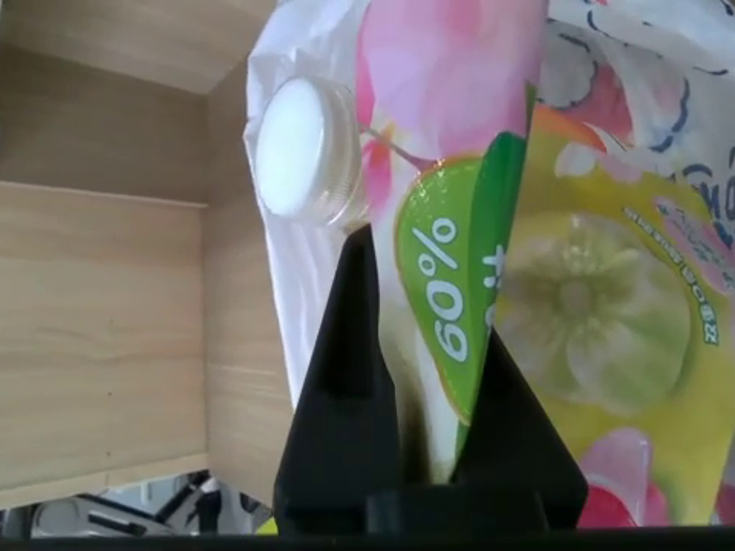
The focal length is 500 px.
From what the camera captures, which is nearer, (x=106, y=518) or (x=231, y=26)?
(x=231, y=26)

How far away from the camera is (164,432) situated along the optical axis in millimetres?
568

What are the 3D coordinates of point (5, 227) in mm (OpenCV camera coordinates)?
(-358, -48, 482)

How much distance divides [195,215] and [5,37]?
25.3cm

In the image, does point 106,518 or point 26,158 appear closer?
point 26,158

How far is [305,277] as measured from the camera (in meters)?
0.289

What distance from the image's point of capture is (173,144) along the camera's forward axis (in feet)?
1.906

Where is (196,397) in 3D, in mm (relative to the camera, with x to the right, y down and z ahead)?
(-204, 146, 595)

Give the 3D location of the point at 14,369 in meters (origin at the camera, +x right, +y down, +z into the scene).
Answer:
(-0.348, 0.093, 0.481)

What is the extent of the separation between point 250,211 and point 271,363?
0.534 feet

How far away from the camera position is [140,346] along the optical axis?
55.8 cm

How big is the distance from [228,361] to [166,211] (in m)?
0.193

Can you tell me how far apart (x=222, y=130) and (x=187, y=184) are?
7.6 centimetres

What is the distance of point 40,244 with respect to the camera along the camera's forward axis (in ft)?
1.644

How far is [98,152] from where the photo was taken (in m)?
0.529

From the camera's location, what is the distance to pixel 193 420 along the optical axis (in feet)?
1.936

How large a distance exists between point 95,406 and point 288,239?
378 mm

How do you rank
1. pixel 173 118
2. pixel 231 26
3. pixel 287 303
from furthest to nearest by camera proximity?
pixel 173 118, pixel 231 26, pixel 287 303

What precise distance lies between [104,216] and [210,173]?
130 mm

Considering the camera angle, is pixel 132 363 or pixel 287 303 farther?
pixel 132 363

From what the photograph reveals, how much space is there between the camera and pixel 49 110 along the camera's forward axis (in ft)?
1.645

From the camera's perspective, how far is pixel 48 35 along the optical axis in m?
0.478

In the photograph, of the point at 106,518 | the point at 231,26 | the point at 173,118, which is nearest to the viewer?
the point at 231,26
